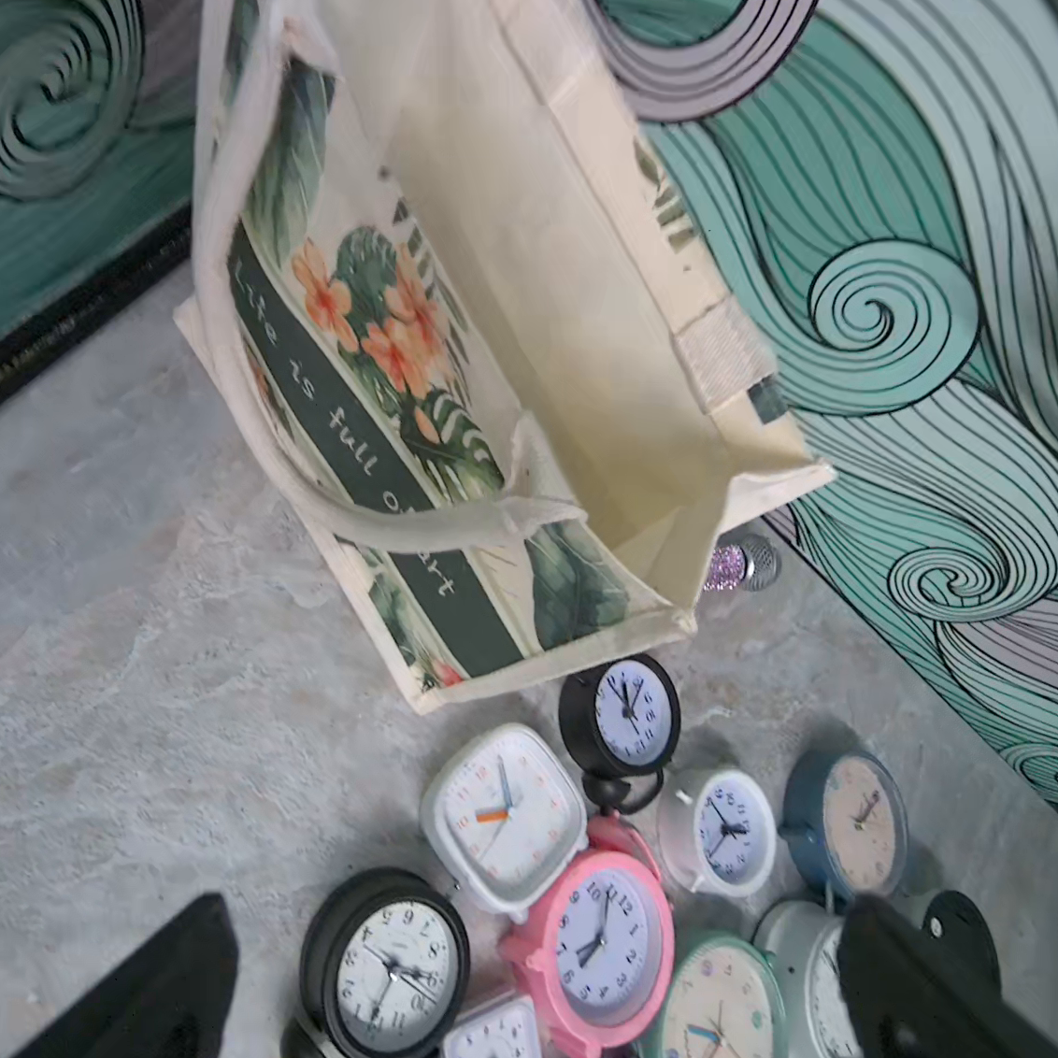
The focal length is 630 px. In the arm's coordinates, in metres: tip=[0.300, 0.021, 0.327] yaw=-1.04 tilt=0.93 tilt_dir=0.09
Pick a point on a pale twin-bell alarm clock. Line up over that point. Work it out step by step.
Pale twin-bell alarm clock: pixel (713, 1050)
Spot straight below the gripper: (255, 832)
Error right in the picture: about 0.309 m
Error up in the picture: about -0.137 m
Picture right, in the arm's axes = (cos(yaw), sin(yaw)) = (cos(-1.04), sin(-1.04)) = (0.506, -0.862)
Picture up, in the arm's axes = (-sin(yaw), cos(yaw)) = (0.862, 0.506)
Move = error right * picture right + error up * picture up = 0.309 * (0.506, -0.862) + (-0.137) * (0.862, 0.506) = (0.038, -0.336) m
New position = tip + move = (0.300, 0.021) + (0.038, -0.336) = (0.338, -0.315) m
Length of the move = sqrt(0.038^2 + (-0.336)^2) = 0.338 m
Lined up before the move (within 0.02 m)? 0.338 >= 0.02, so no
